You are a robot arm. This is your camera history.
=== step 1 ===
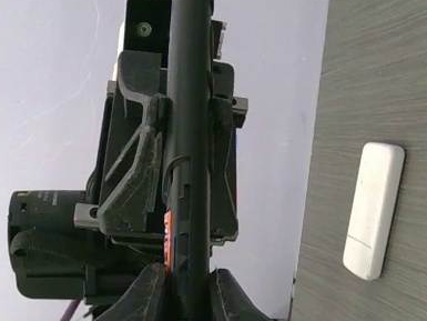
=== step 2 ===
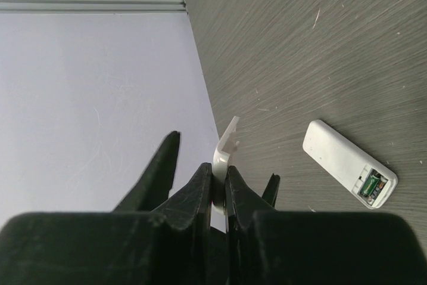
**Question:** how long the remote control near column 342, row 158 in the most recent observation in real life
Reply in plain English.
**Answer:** 13.2cm or so.

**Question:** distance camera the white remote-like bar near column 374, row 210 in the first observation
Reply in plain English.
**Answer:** Maybe 47.0cm.

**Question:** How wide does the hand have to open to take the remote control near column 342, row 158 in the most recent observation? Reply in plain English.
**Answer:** It measures about 5.2cm.

